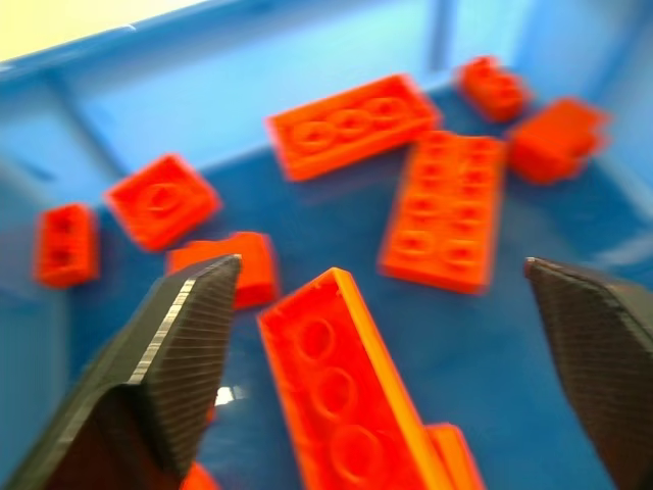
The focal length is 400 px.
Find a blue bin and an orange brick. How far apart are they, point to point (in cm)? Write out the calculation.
Blue bin: pixel (85, 128), depth ~ 14.5 cm
Orange brick: pixel (439, 244), depth ~ 13.8 cm
Difference in the image plane ~ 13.3 cm
Depth difference = 14.5 - 13.8 = 0.7 cm
Distance = sqrt(difference in the image plane**2 + depth difference**2) = sqrt(13.3**2 + 0.7**2) = 13.3 cm
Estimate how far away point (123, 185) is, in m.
0.157
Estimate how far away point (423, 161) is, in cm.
15.5
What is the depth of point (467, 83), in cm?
18.1
